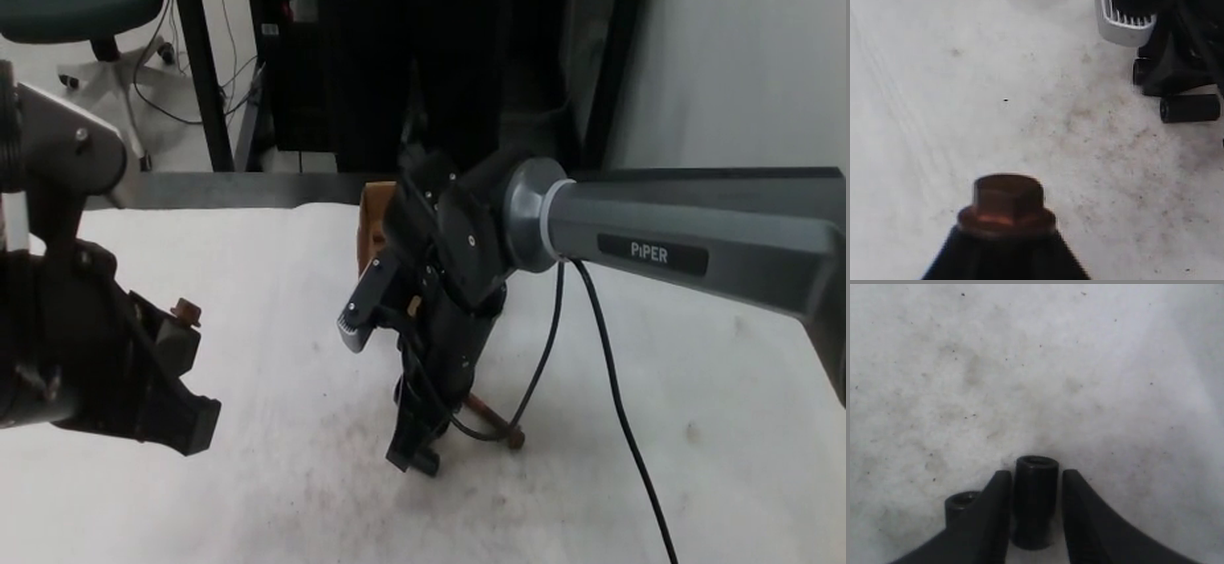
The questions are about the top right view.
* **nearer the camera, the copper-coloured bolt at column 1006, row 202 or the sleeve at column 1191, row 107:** the copper-coloured bolt
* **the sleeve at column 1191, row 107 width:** 18 millimetres
